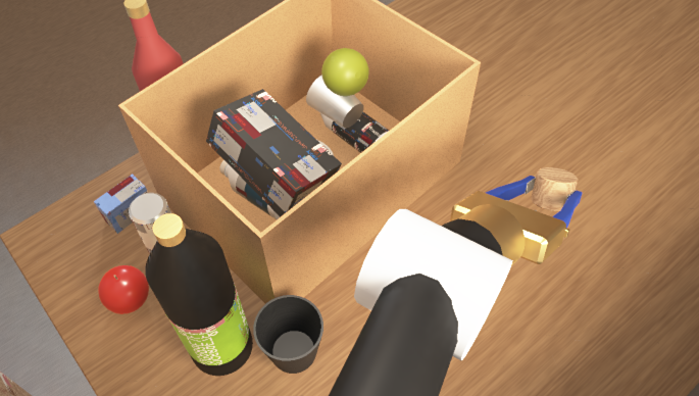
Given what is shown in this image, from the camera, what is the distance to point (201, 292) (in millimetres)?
674

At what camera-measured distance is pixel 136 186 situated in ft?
3.21

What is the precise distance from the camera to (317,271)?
91.0 cm

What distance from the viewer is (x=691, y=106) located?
113.3 centimetres

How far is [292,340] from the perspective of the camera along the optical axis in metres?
0.89

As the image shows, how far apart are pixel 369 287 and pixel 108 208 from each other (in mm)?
542

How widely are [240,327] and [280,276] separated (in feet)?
0.27

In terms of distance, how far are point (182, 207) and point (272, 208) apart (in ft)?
0.54

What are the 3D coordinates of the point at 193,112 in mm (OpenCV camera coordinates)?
(-239, -130, 965)

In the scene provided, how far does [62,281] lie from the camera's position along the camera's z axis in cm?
94.7

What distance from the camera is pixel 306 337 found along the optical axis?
34.99 inches

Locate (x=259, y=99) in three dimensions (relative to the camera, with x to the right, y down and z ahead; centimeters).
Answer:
(-12.8, -14.1, 90.5)

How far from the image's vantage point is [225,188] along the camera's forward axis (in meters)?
1.04

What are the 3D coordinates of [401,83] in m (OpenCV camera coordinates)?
(0.084, -0.187, 1.046)

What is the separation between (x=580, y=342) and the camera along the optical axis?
887 mm
